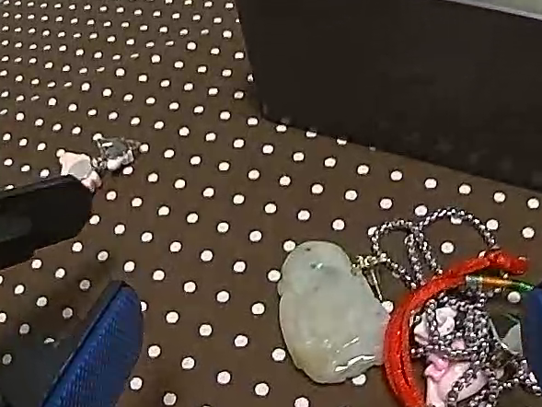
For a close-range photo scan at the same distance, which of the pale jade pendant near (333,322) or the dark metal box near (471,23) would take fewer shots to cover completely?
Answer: the pale jade pendant
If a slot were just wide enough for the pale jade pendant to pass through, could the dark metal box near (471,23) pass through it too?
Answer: no
